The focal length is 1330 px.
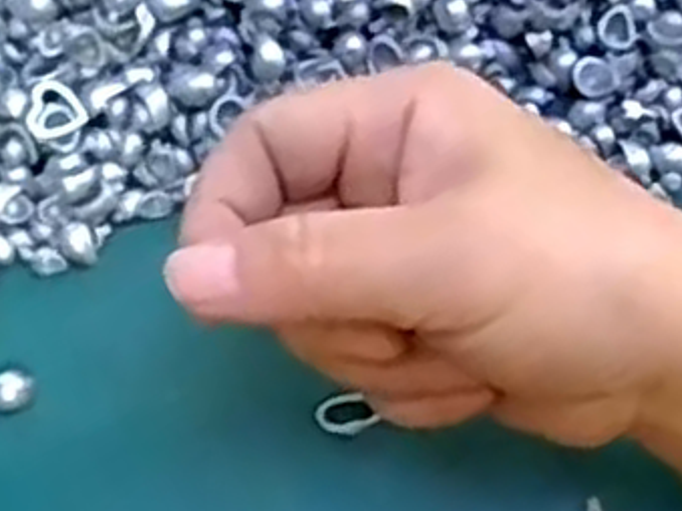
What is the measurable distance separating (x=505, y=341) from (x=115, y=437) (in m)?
0.124

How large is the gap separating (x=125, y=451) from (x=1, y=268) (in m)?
0.059

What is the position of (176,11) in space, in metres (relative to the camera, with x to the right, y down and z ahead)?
(-0.043, -0.064, 0.359)

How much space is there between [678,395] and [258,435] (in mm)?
112

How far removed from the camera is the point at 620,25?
0.358 m

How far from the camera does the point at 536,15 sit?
0.355 meters

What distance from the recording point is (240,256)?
25.6 cm

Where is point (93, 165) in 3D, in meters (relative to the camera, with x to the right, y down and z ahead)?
(-0.064, -0.023, 0.353)

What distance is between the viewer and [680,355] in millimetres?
258

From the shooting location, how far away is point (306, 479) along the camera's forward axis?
0.327 metres

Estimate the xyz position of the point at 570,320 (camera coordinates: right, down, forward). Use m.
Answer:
(0.043, 0.012, 0.249)

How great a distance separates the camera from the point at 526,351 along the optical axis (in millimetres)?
251

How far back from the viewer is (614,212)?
257mm

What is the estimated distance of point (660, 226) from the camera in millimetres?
259

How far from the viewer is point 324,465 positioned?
329mm
